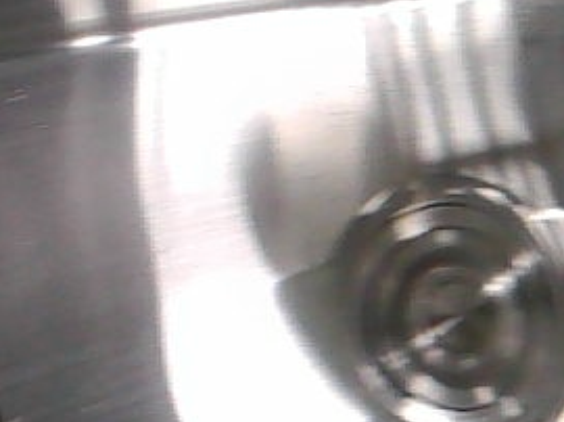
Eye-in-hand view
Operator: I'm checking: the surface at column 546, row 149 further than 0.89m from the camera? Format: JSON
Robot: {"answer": false}
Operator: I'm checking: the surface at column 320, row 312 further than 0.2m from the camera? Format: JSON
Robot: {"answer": true}
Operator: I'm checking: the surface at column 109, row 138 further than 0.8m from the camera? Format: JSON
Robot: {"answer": false}
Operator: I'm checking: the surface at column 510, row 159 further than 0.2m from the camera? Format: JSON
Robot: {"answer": true}
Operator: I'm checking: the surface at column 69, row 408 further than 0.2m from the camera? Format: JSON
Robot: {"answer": true}
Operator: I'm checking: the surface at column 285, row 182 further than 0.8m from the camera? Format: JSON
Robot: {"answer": false}
